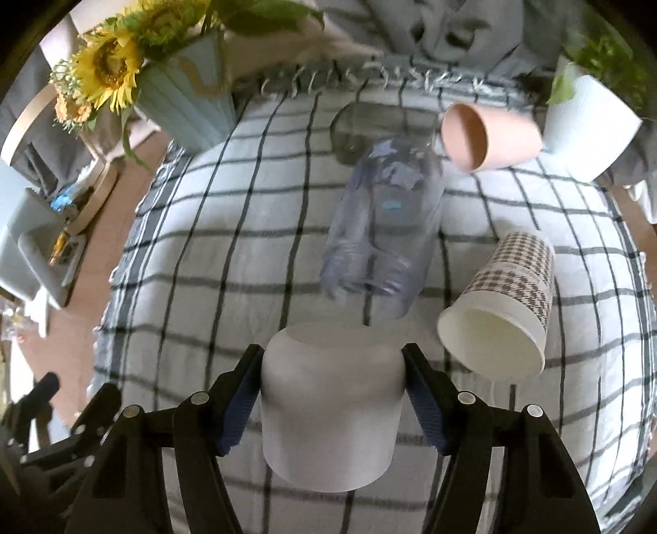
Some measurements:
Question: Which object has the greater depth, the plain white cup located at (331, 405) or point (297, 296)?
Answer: point (297, 296)

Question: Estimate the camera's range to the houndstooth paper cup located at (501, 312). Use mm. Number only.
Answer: 100

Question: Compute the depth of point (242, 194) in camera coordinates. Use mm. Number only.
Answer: 244

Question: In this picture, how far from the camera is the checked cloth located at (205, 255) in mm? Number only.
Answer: 219

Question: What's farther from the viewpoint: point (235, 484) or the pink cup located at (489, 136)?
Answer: pink cup located at (489, 136)

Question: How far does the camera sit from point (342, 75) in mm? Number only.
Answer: 296

